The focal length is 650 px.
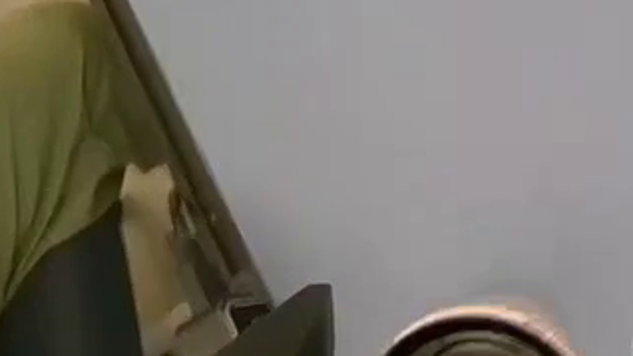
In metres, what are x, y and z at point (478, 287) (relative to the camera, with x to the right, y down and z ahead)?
(0.069, 0.047, 0.268)

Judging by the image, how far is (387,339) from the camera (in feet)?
0.908

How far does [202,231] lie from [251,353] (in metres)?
0.240

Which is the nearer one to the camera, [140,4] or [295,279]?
[295,279]

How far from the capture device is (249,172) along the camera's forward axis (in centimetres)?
32.5

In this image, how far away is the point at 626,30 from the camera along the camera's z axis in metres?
0.270

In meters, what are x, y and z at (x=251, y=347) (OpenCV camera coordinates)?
(-0.008, 0.021, 0.083)

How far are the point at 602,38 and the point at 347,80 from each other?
120mm

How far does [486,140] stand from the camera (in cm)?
28.4

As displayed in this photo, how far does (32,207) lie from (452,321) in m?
0.503

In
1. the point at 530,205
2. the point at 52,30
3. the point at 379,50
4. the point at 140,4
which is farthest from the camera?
the point at 52,30

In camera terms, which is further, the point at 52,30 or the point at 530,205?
the point at 52,30

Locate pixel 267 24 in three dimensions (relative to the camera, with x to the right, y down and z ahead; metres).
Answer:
(-0.023, -0.077, 0.340)

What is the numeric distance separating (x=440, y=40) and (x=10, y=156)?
0.408 meters

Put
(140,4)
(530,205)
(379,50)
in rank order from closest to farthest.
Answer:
(530,205) < (379,50) < (140,4)

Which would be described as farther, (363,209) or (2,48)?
(2,48)

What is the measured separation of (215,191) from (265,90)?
56mm

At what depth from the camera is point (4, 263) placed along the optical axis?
0.558m

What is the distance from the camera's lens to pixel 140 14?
36.5cm

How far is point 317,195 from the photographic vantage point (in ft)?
1.016

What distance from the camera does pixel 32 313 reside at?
0.545m

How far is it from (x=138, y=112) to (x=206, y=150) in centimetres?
3.9

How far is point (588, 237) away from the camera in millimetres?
255
